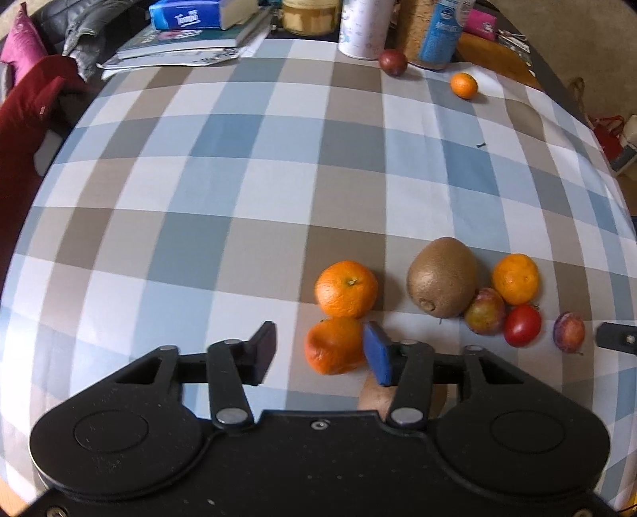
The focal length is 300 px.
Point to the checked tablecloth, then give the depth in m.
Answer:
(238, 222), 0.241 m

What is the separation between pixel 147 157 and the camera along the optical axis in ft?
0.867

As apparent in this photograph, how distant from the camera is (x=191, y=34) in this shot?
0.342m

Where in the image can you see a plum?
(485, 310)

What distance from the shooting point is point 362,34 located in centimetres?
30.8

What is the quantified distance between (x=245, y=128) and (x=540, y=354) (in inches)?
14.51

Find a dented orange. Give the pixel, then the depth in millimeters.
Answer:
(332, 346), 170 millimeters

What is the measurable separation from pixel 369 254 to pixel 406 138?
145 mm

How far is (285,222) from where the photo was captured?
0.797ft

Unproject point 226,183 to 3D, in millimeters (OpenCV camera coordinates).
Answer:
(-86, -70, 255)

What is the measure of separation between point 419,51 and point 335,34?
0.471 feet

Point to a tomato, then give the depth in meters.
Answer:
(522, 324), 0.191 meters

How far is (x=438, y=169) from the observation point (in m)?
0.276

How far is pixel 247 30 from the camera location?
0.355 metres

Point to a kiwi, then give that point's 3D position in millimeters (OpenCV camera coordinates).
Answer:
(442,276), at (81, 11, 187)

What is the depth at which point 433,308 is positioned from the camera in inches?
7.55

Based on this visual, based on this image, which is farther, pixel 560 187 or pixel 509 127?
pixel 509 127

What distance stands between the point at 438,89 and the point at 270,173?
264 millimetres

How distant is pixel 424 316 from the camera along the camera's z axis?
22.0cm

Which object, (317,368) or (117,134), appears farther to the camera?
(117,134)

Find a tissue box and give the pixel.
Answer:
(186, 14)

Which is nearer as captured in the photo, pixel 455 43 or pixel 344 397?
pixel 344 397

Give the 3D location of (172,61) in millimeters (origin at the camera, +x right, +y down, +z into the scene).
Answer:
(-223, -298, 332)
